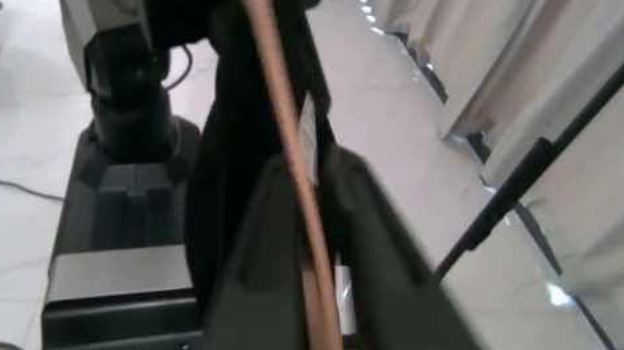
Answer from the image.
Need depth of the spot at [36, 254] from the camera. Tell me briefly.

The estimated depth of the spot at [36, 254] from the camera is 1049 millimeters.

distance camera the spot at [16, 197]
Tell me briefly.

The range from the camera to the spot at [16, 197] is 1150 millimeters.

How far is the spot at [103, 128] from where the picture was taken? Tell me briefly.

In this image, the depth of the spot at [103, 128] is roughly 430 millimeters.

